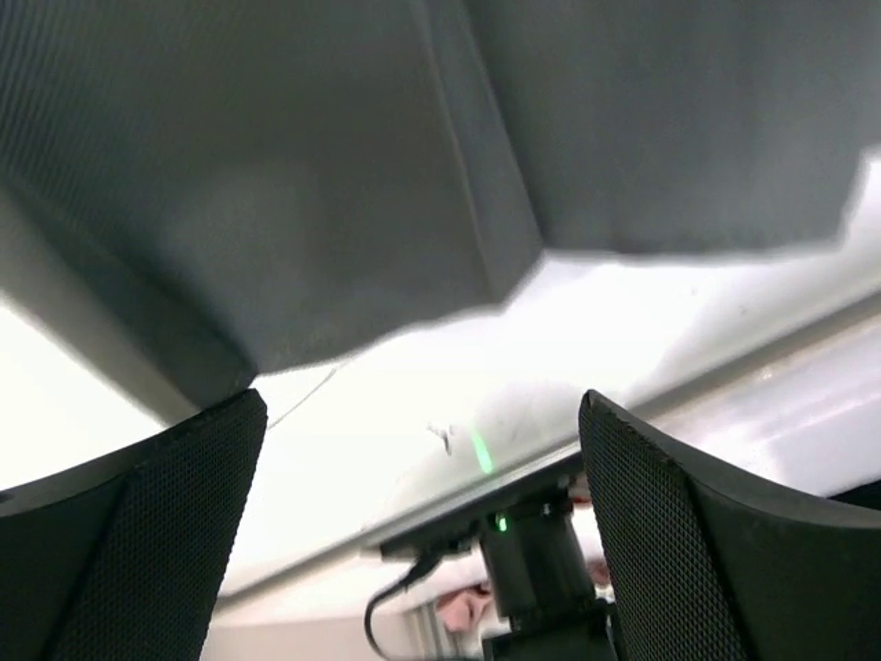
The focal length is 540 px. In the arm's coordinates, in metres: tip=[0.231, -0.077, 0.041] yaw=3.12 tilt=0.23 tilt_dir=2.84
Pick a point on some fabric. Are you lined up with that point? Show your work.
Fabric: pixel (258, 186)
Where the gripper would land: (405, 336)
Gap right in the image ≈ -0.028 m
Gap up in the image ≈ 0.059 m
Image right, in the arm's axes = (cos(yaw), sin(yaw)) = (cos(3.12), sin(3.12)) = (-1.000, 0.022)
Image up, in the arm's axes = (-sin(yaw), cos(yaw)) = (-0.022, -1.000)
Move = gap right · image right + gap up · image up = -0.028 · (-1.000, 0.022) + 0.059 · (-0.022, -1.000) = (0.027, -0.060) m
Target = tip + move = (0.231, -0.077) + (0.027, -0.060) = (0.258, -0.137) m
Distance to move = √(0.027² + (-0.060)²) = 0.066 m
Lined up (within 0.02 m)? 0.066 ≥ 0.02, so no
